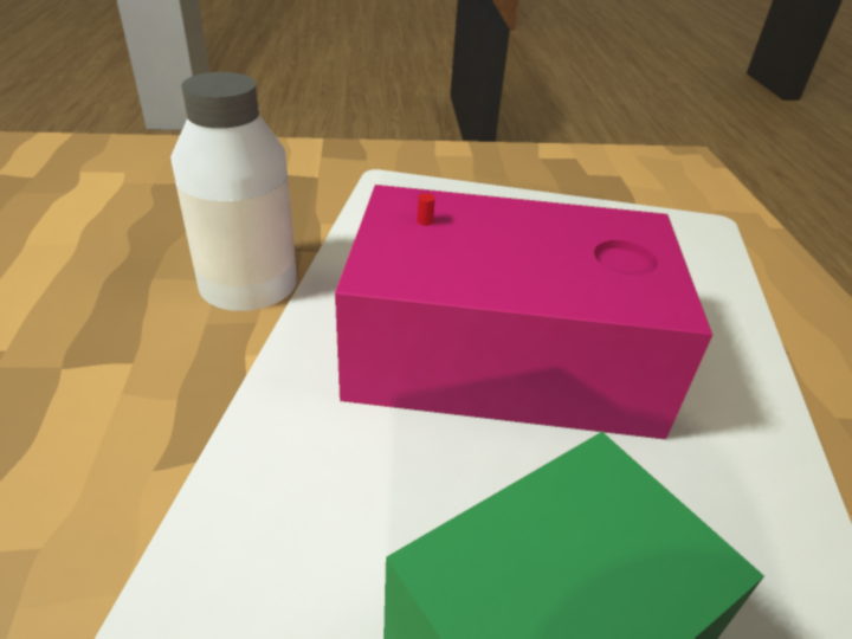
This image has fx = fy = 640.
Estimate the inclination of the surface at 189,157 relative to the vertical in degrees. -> 30
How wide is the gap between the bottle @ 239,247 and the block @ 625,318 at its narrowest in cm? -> 4.0
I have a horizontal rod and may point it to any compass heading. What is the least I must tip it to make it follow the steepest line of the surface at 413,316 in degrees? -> 90
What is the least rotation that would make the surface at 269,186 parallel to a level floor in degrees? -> 90
